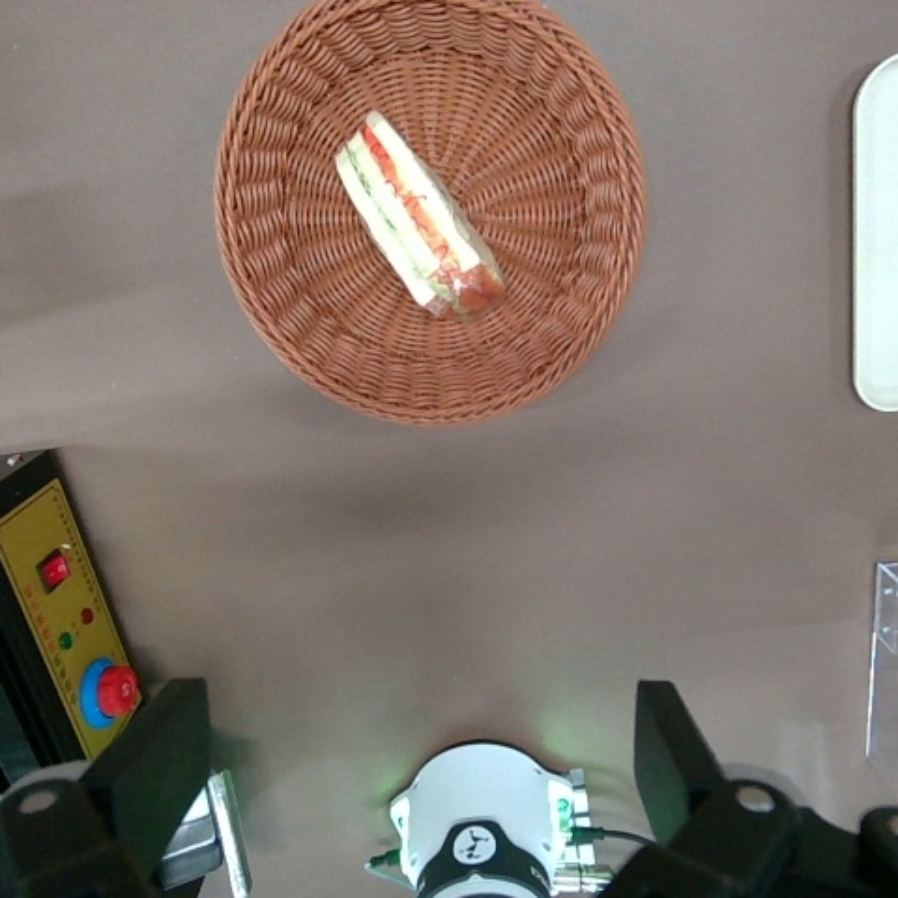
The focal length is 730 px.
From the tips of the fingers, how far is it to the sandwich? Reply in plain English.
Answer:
I'd put it at 326 mm.
